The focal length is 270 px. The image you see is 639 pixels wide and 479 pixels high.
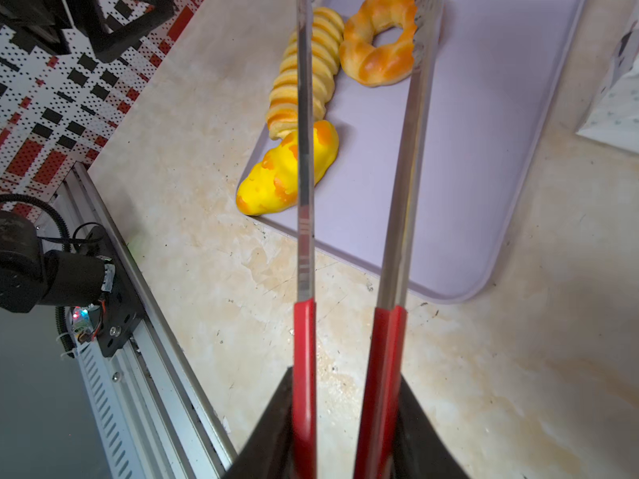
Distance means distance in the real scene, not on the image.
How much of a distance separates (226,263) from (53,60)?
1.599ft

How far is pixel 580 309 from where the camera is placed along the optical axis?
157 mm

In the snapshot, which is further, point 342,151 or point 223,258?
point 223,258

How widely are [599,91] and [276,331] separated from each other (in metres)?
0.304

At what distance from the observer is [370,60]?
250 mm

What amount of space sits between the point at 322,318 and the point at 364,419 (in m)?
0.177

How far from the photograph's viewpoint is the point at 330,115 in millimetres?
289

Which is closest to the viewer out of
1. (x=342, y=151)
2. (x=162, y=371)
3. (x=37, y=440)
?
(x=342, y=151)

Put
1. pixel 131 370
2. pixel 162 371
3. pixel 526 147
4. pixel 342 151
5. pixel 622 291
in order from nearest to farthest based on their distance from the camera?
pixel 622 291
pixel 526 147
pixel 342 151
pixel 162 371
pixel 131 370

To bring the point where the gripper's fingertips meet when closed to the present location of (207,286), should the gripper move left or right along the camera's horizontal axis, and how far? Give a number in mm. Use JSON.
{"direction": "left", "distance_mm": 132}

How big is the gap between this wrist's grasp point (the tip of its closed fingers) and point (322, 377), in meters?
0.144

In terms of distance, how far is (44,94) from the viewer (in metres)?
0.497

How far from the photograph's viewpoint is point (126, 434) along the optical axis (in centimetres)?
31.2

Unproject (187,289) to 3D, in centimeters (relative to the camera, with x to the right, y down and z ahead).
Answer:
(-15.3, 5.5, 33.1)

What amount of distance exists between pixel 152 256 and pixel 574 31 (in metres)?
0.491

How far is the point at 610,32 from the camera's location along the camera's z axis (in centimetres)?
18.3

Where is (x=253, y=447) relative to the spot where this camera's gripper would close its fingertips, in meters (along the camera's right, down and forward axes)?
(-0.021, -0.006, -0.034)

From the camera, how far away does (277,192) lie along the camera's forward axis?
0.842 ft

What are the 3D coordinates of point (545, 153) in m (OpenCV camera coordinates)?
(0.169, -0.061, 0.185)

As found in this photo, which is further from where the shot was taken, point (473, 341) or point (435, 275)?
point (435, 275)

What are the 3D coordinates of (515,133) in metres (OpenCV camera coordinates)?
(0.154, -0.078, 0.197)

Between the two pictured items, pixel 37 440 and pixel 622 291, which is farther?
pixel 37 440

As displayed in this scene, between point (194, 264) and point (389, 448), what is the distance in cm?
32.1

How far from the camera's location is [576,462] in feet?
0.468

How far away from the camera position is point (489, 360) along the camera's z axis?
0.570 feet

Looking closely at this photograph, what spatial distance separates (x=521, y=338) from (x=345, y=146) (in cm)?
21.0

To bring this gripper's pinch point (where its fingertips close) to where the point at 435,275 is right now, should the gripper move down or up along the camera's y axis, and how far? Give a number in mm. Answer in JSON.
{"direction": "up", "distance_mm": 23}
